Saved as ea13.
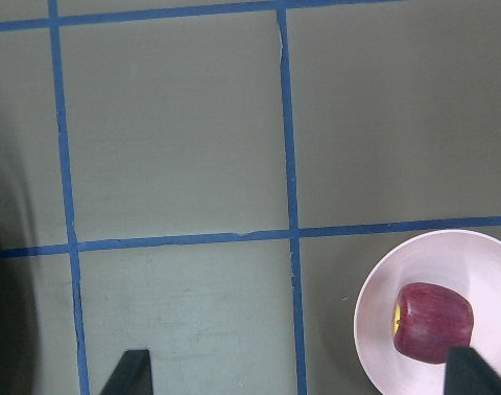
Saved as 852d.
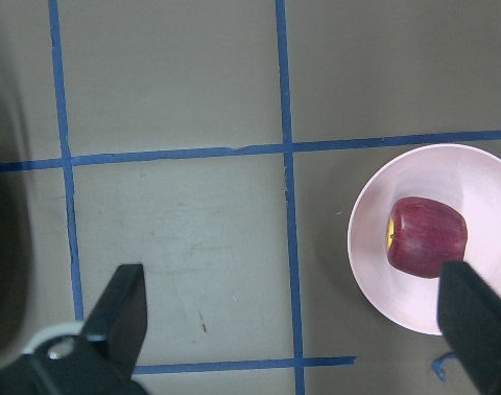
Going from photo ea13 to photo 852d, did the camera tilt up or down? Down
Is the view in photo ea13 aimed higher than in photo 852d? Yes
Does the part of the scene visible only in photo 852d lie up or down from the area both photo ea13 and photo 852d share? Down
